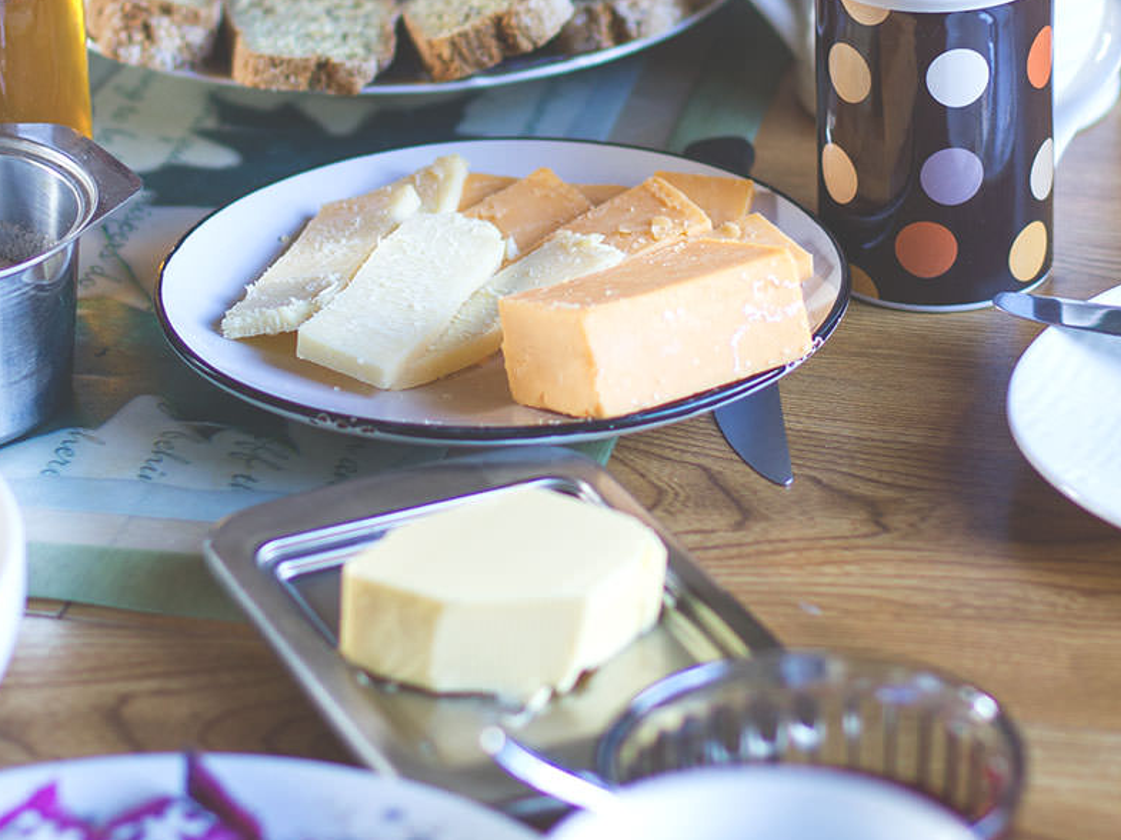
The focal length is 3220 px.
**Range to the white plate @ [453, 397]?
[a] 93 centimetres
[b] 52 centimetres**
a

**Which sits closer to the camera, the metal butter dish or the black mug with colored dots @ [951, 93], in this frame?
[a] the metal butter dish
[b] the black mug with colored dots**
a

**How long is it, the white plate @ [453, 397]?
[a] 10 centimetres
[b] 20 centimetres
[c] 42 centimetres**
b

**how far between the black mug with colored dots @ [951, 93] and the metal butter dish @ [420, 722]
[a] 14 centimetres
[b] 27 centimetres**
b

